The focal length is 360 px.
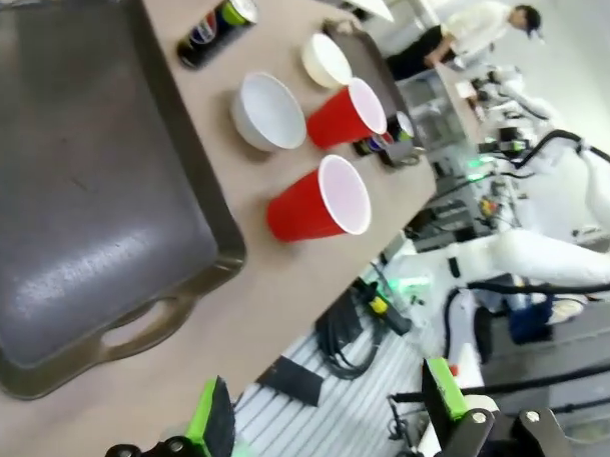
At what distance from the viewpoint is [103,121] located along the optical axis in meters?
0.316

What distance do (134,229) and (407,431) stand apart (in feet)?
2.543

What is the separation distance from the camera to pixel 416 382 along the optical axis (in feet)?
3.040

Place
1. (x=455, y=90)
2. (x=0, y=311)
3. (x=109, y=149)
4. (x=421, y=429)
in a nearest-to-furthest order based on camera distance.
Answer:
(x=0, y=311) < (x=109, y=149) < (x=421, y=429) < (x=455, y=90)

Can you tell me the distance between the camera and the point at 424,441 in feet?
2.520

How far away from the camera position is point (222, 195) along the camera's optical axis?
379 millimetres

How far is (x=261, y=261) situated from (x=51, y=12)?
396mm

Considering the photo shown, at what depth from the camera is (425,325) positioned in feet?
3.396

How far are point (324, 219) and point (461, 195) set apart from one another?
228.2 cm

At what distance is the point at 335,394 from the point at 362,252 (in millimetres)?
303

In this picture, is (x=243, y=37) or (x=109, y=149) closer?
(x=109, y=149)

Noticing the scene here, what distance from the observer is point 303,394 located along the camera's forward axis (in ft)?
2.007

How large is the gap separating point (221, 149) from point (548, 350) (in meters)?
3.945

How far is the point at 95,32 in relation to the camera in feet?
1.056

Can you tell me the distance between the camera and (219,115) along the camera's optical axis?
1.481 ft

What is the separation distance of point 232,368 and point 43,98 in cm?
33.9

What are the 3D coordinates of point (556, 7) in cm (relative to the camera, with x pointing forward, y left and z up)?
(312.8, -314.2, 279.4)

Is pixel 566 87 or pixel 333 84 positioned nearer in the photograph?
pixel 333 84

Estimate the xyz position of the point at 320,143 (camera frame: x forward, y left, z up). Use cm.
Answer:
(60.3, -2.6, 14.4)

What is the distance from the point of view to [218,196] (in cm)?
38.0

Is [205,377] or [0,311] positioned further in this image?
[205,377]

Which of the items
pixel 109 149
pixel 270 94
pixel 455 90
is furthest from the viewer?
pixel 455 90

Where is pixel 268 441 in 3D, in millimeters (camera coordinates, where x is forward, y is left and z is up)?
(540, 60, -361)
